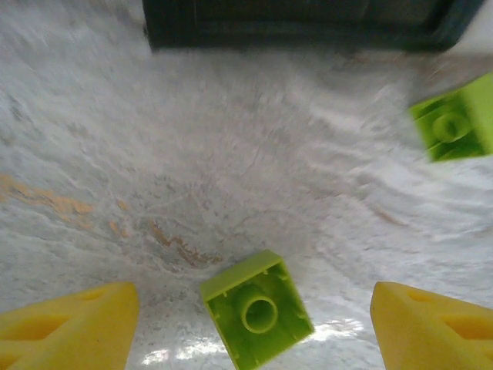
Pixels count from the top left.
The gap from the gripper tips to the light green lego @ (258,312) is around 1.0 in.
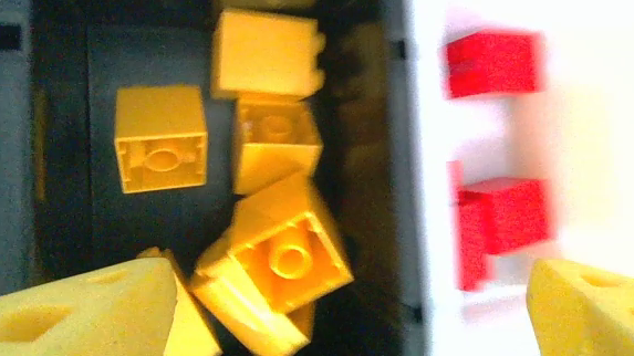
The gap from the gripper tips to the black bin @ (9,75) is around 3.8 in.
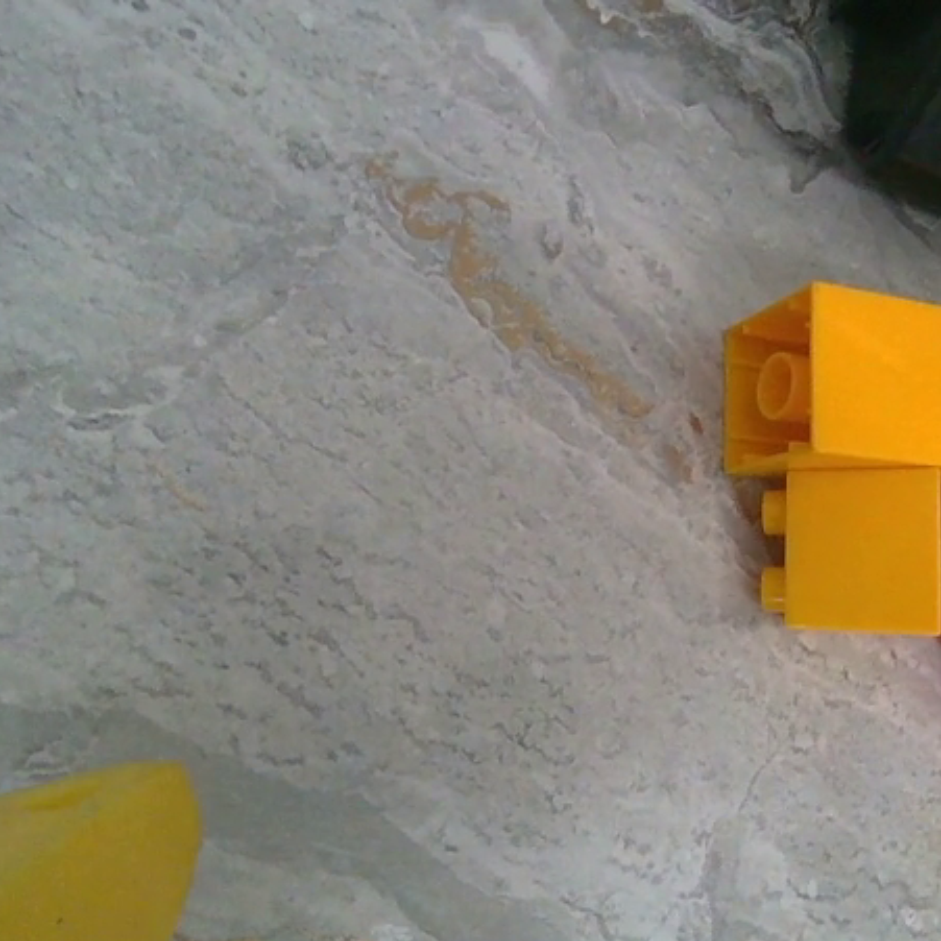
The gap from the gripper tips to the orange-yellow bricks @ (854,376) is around 3.6 in.
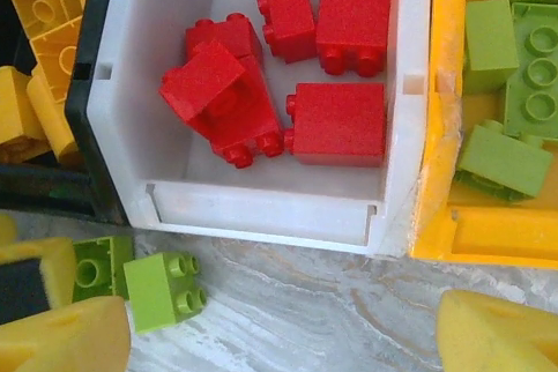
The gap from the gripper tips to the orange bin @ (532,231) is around 4.5 in.
